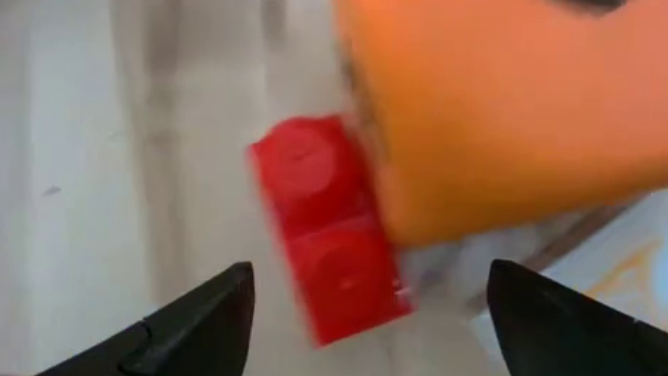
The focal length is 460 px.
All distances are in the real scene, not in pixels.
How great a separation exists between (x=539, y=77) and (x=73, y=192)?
0.15 metres

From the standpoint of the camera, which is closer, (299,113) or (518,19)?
(518,19)

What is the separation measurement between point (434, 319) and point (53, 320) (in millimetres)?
125

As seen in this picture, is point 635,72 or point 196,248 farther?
point 196,248

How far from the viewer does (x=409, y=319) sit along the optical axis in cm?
14.6

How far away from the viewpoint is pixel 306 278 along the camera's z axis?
120 mm

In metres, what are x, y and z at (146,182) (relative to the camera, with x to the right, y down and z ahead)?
(-0.064, -0.002, 0.158)

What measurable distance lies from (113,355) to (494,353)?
0.12 metres

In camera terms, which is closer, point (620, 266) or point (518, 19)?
point (518, 19)

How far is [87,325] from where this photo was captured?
0.496 feet

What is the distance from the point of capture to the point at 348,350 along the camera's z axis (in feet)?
0.48

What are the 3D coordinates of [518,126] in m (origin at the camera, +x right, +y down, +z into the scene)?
(0.029, -0.010, 0.073)

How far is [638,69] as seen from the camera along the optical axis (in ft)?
0.24

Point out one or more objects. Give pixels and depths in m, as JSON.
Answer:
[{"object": "small red brick", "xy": [328, 229], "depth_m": 0.120}]

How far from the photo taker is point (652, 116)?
0.237 ft

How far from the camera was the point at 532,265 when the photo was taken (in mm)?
146

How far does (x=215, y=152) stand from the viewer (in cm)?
15.9

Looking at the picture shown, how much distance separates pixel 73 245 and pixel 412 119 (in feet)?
0.43
